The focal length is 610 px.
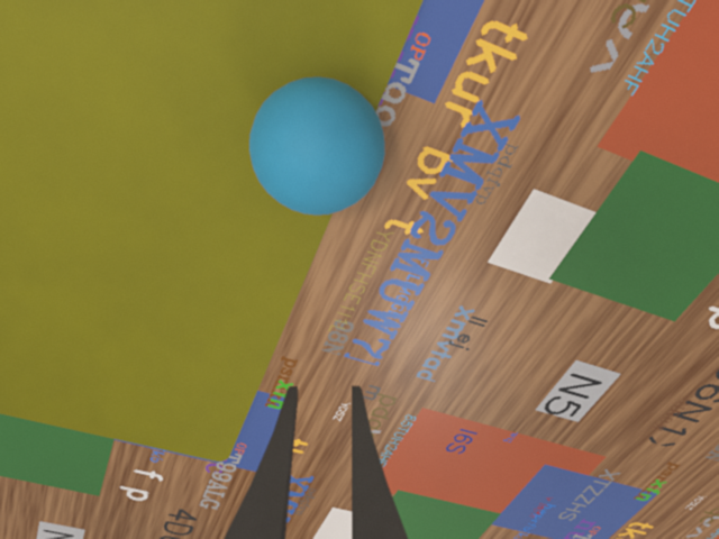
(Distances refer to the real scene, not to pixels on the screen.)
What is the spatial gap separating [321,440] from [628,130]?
26.8 cm

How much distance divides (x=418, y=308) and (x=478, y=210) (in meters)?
0.069

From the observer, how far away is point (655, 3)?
0.256 metres

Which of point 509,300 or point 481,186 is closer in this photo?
point 481,186

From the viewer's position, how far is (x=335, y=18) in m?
0.255

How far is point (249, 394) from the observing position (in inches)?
15.12

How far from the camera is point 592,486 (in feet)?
1.475

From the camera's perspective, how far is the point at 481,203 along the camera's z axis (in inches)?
12.20

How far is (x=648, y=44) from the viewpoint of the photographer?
0.266 m

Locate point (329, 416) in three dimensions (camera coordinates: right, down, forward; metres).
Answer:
(-0.019, 0.096, 0.399)

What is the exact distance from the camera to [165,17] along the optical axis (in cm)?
25.4

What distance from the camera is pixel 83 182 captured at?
0.297 m

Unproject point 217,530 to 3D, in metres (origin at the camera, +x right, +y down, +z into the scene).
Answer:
(-0.110, 0.202, 0.472)

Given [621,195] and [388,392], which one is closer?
[621,195]

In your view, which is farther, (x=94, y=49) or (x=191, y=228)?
(x=191, y=228)

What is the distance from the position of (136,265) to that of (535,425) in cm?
27.2

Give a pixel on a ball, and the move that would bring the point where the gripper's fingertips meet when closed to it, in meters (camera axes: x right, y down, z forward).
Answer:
[317, 145], offset (-0.007, -0.078, 0.074)

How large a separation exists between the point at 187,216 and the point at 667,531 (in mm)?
443
